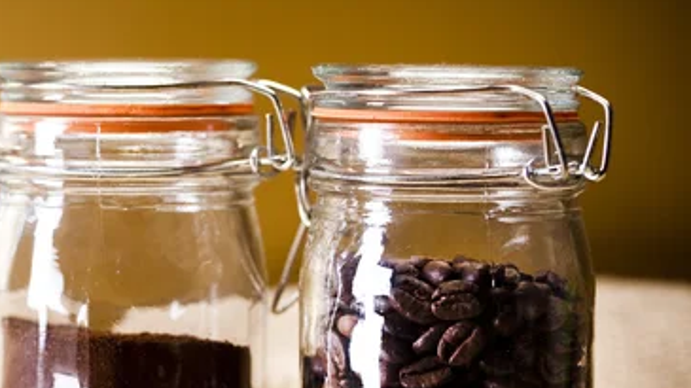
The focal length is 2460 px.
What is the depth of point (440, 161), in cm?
58.0
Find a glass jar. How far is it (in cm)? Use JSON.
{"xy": [445, 335], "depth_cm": 56.4}
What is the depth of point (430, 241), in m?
0.582
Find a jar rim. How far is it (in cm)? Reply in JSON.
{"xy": [442, 76], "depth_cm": 57.6}
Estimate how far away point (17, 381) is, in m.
0.620
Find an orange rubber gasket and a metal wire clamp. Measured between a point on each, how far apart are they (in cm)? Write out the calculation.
Orange rubber gasket: pixel (436, 116), depth ≈ 57.5 cm
Metal wire clamp: pixel (529, 173), depth ≈ 57.9 cm
Difference in the image plane ≈ 2.6 cm
Depth difference = 57.9 - 57.5 = 0.4 cm
Distance = sqrt(difference in the image plane^2 + depth difference^2) = sqrt(2.6^2 + 0.4^2) = 2.6 cm
